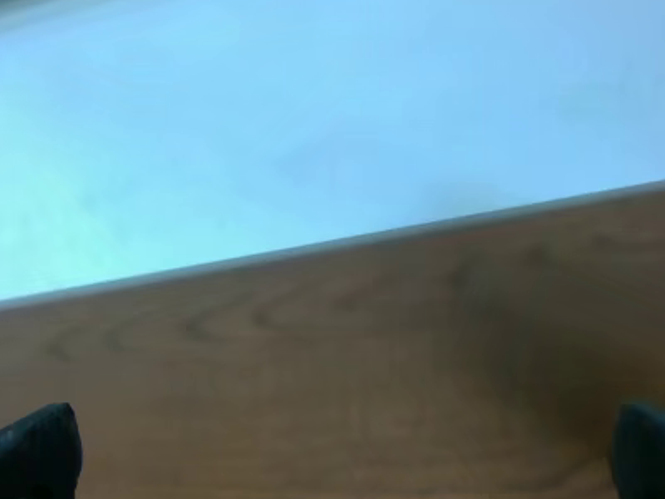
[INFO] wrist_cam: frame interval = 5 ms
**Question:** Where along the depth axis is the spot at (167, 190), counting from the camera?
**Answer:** roughly 65.1cm

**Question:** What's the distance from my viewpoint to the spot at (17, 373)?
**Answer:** roughly 71.5cm

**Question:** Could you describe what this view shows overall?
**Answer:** A plain pale blue surface fills the upper part of the view, and a brown wood-grain surface fills the lower part, with a slanted greyish edge between them. Two dark, rounded shapes, probably the gripper's fingertips, poke in at the bottom corners. No separate object can be made out between them.

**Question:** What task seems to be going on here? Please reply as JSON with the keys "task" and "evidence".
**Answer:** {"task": "unclear", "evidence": "only a pale blue surface, a brown wood-grain surface and two dark tips at the bottom corners are visible, with nothing being held"}

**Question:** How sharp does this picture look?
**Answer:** Quite blurry, with little fine detail.

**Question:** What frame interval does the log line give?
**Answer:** The log line gives a frame interval of 5 ms.

